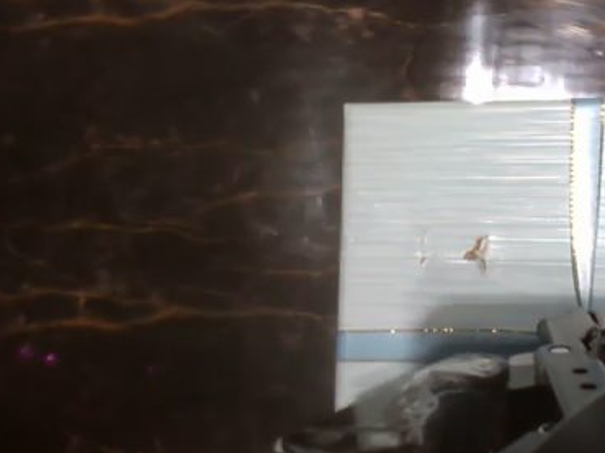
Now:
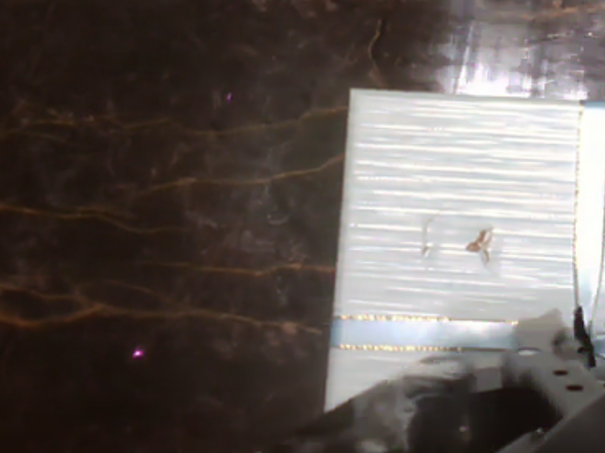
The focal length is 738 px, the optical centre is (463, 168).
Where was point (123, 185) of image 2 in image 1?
[189, 201]
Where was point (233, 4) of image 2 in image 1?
[278, 35]
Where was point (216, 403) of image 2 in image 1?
[284, 388]
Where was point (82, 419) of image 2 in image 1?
[166, 408]
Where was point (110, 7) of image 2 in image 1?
[167, 41]
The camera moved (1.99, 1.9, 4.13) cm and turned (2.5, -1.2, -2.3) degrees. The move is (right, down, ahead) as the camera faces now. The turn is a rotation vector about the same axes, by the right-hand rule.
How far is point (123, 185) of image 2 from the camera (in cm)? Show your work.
Same point in image 1: (189, 201)
Lens distortion: small
Without the rotation = (189, 201) rotated by (-2.5, 1.2, 2.3) degrees = (204, 222)
Disparity in x = 204 - 123 = 81 px
Pixels from centre = 204 - 463 = -259 px
Depth = (focal length · move right - pixels from centre · move ahead) / disparity = (738 · 1.99 - (-259) · 4.13) / 81 = (1468.62 - (-1069.67)) / 81 = 2538.29 / 81 = 31.3 cm
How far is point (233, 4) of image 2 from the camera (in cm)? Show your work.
Same point in image 1: (278, 35)
Lens distortion: small
Without the rotation = (278, 35) rotated by (-2.5, 1.2, 2.3) degrees = (300, 62)
Disparity in x = 300 - 233 = 67 px
Pixels from centre = 300 - 463 = -163 px
Depth = (focal length · move right - pixels from centre · move ahead) / disparity = (738 · 1.99 - (-163) · 4.13) / 67 = (1468.62 - (-673.19)) / 67 = 2141.81 / 67 = 32.0 cm
